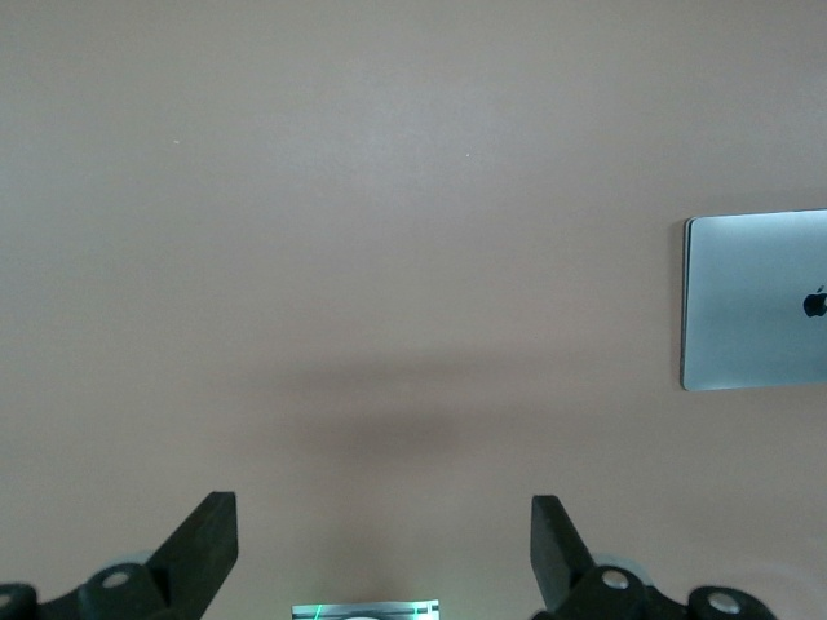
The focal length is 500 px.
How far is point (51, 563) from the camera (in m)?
0.646
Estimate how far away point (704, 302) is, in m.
0.593
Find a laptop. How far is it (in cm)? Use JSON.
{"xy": [756, 265], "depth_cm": 58.6}
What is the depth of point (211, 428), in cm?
61.8
